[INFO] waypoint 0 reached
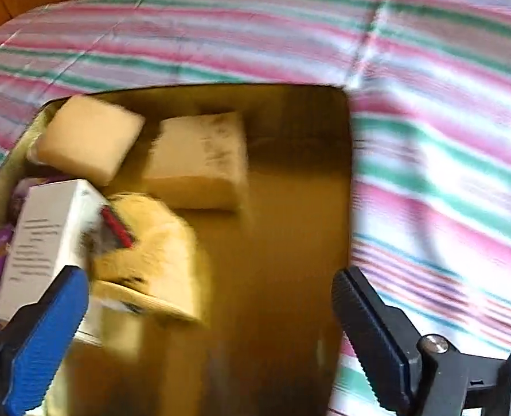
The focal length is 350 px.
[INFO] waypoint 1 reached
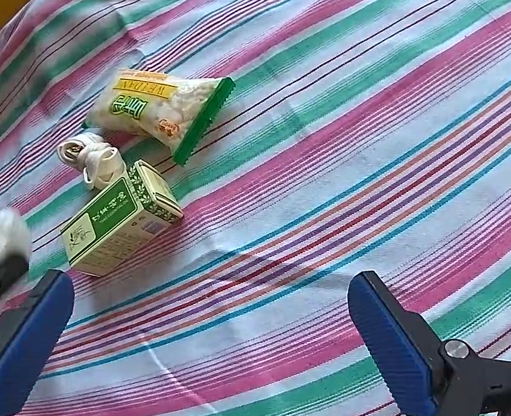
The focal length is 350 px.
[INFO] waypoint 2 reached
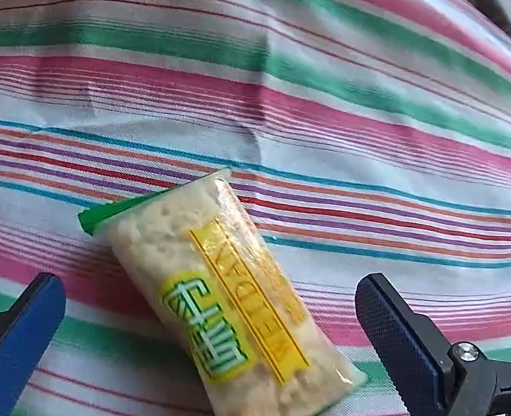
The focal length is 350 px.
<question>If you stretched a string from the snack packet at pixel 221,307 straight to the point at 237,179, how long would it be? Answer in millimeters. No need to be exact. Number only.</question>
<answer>60</answer>
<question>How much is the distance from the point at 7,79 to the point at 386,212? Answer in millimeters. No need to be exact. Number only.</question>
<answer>199</answer>
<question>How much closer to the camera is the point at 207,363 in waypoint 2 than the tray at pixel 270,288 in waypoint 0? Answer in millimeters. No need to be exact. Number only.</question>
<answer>113</answer>
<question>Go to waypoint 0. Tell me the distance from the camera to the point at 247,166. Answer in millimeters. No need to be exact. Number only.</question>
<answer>260</answer>
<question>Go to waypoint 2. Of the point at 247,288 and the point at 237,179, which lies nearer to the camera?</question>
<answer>point at 247,288</answer>
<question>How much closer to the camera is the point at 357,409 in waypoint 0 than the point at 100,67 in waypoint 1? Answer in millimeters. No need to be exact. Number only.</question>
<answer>109</answer>
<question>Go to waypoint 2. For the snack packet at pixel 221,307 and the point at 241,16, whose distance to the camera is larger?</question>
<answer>point at 241,16</answer>
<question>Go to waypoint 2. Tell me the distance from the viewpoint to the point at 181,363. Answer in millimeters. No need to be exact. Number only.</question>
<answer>120</answer>
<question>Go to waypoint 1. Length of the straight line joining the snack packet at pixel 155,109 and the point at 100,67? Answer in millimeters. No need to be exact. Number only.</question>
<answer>123</answer>
